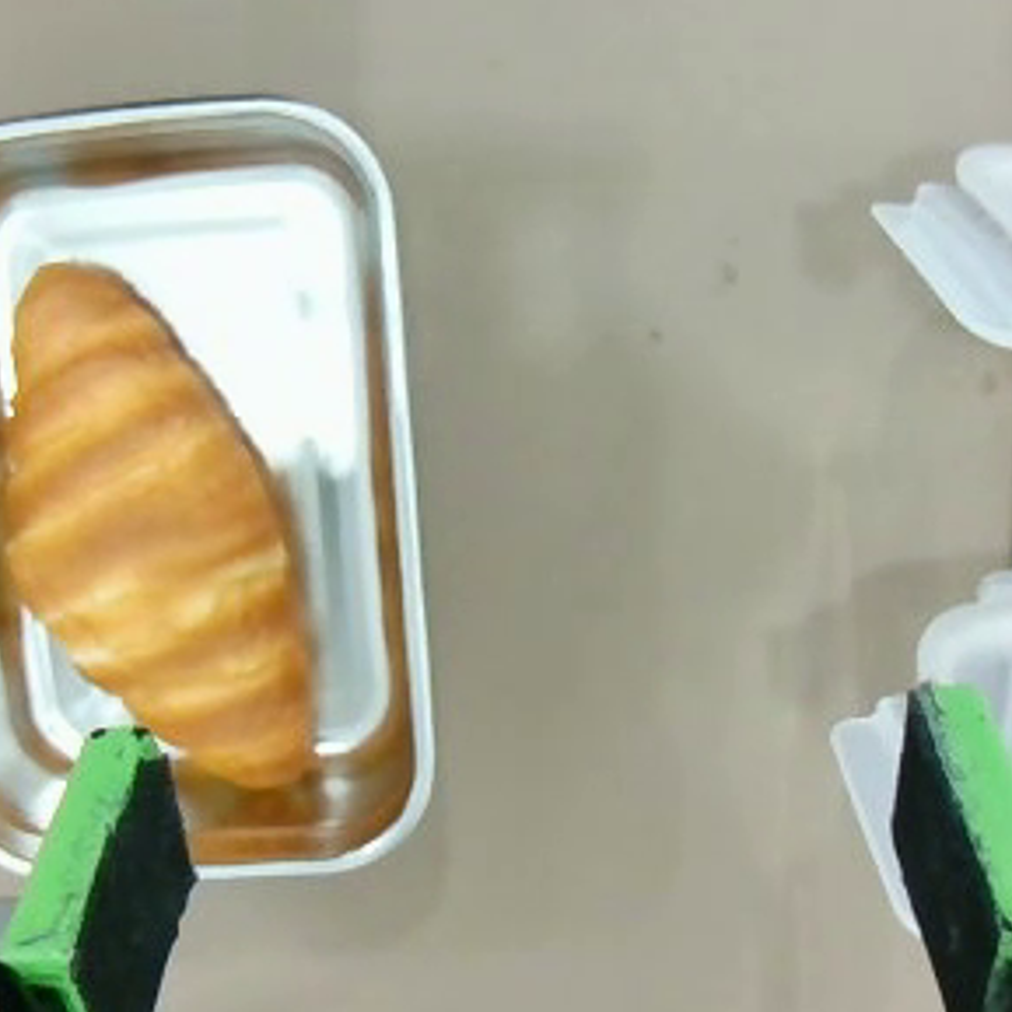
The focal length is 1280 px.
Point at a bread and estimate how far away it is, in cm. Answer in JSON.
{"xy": [152, 558], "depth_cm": 29.6}
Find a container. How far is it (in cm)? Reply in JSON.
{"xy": [239, 208], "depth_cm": 32.7}
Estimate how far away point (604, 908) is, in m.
0.363
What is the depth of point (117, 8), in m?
0.319
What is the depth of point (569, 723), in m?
0.354
